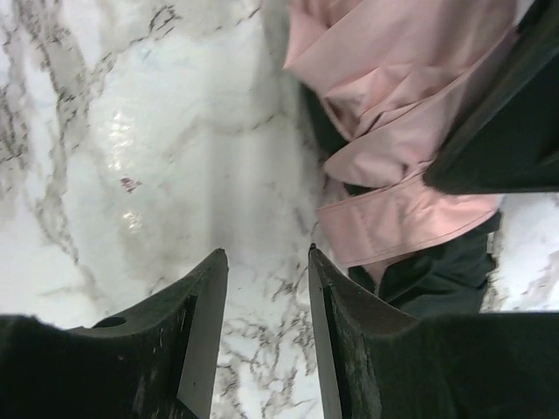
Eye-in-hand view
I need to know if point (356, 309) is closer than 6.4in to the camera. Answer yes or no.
yes
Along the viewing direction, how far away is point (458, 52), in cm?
Close to 9.9cm.
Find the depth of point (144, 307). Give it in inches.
I'd estimate 3.3in.
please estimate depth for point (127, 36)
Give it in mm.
About 132mm.
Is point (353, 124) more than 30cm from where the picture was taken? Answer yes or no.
no
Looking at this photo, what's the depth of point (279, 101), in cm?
The depth is 15.1cm.
